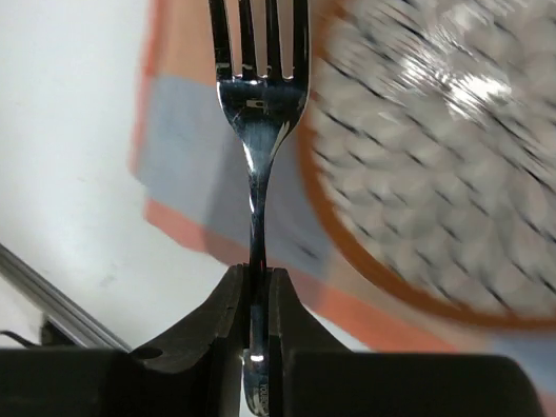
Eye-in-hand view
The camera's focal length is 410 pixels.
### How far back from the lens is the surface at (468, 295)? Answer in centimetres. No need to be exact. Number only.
22

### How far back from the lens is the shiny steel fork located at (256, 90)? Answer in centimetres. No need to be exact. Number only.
13

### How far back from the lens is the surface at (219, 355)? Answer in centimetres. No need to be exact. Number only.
7

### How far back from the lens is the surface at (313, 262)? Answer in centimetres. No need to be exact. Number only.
29

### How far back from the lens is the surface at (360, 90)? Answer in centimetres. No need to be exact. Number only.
24

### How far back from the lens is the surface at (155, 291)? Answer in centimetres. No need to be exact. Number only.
40

